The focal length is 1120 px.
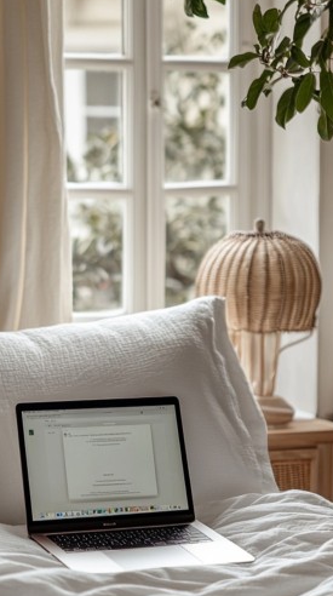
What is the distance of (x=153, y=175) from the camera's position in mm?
2991

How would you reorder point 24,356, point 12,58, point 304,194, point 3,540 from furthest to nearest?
point 304,194 > point 12,58 > point 24,356 > point 3,540

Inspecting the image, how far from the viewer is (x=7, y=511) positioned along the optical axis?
6.48ft

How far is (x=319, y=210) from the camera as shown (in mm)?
2987

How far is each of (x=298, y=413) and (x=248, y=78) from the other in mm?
924

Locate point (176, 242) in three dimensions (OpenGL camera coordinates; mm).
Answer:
(26, 150, -3069)

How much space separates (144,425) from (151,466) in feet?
0.28

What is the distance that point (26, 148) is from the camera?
8.45ft

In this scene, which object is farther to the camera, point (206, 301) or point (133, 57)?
point (133, 57)

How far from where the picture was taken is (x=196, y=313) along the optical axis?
2308 millimetres

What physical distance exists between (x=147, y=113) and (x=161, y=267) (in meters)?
0.41

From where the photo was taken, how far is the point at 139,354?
218 centimetres

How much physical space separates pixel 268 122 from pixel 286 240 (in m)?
0.54

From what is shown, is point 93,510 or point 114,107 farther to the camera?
point 114,107

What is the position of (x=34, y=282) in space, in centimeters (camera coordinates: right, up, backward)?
(-31, 4, -260)

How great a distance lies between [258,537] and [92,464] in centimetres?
34

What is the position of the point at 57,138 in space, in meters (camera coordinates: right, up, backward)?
(-0.25, 0.37, -2.59)

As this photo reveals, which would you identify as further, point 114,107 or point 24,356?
point 114,107

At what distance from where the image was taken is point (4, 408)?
2047 millimetres

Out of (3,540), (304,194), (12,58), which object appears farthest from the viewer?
(304,194)

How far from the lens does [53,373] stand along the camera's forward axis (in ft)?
6.93

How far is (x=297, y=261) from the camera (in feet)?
8.86

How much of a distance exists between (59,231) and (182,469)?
0.79 metres
